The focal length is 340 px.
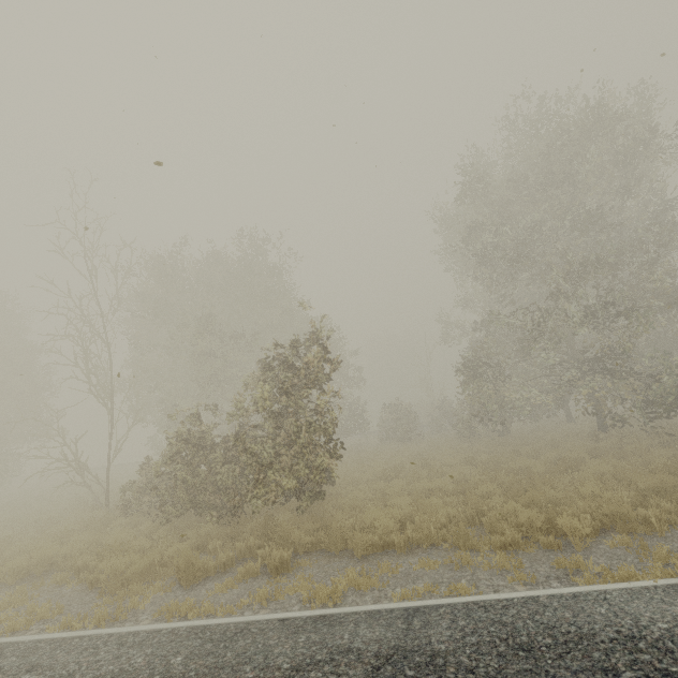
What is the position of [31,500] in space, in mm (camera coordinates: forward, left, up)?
(21752, 19535, -10307)

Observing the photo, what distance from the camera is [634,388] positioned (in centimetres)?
1428

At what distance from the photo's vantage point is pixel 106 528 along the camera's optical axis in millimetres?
11285

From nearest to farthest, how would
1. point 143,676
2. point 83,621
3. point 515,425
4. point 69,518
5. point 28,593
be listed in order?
point 143,676
point 83,621
point 28,593
point 69,518
point 515,425

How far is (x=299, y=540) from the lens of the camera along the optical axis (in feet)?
25.3

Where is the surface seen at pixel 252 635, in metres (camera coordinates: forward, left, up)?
(4.58, 1.16, -3.98)

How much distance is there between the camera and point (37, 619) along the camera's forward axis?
615cm

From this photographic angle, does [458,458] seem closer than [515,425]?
Yes

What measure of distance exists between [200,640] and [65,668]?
5.32ft

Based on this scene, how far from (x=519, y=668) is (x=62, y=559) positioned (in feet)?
36.4

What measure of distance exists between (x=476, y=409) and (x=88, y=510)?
22059mm

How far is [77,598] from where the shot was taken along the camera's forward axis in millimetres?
6896

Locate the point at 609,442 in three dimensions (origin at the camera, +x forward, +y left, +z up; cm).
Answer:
(1483, -1171, -451)

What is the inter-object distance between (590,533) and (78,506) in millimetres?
19452

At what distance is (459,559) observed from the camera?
6.45 metres

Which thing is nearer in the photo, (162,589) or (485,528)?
(162,589)

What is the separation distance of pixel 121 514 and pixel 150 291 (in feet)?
41.2

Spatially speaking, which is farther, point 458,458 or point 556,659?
point 458,458

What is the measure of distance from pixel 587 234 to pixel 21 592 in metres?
22.4

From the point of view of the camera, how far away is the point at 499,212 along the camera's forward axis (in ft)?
55.4

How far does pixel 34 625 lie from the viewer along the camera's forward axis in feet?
19.5

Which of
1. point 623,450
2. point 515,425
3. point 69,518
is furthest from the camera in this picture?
point 515,425

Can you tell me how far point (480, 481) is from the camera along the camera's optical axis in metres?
10.4
